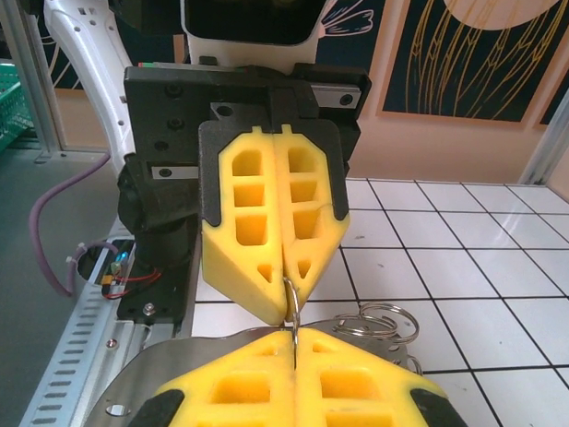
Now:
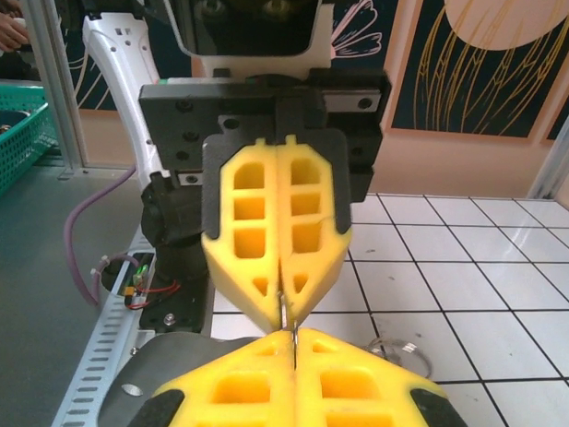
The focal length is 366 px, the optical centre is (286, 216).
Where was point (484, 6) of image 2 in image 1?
out of view
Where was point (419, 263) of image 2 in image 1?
[409, 250]
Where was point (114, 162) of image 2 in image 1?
[94, 145]
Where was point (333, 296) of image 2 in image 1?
[322, 284]
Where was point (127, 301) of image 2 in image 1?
[105, 290]
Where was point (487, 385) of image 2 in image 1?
[476, 374]
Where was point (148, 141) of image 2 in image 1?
[122, 123]
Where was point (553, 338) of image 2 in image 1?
[543, 325]
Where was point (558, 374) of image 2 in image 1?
[547, 362]
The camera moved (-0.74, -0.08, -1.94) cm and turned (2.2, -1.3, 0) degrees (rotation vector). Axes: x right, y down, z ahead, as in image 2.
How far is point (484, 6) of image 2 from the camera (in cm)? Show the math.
In image 1: out of view, so can't triangulate
Depth by eye ≈ 62.8 cm
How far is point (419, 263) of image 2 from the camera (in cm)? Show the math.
In image 1: (409, 250)
Lens distortion: small
Without the rotation = (409, 250) rotated by (-2.2, 1.3, 0) degrees = (419, 265)
Disparity in y = 265 - 263 = 2 px, too small to triangulate
Depth by eye ≈ 55.8 cm
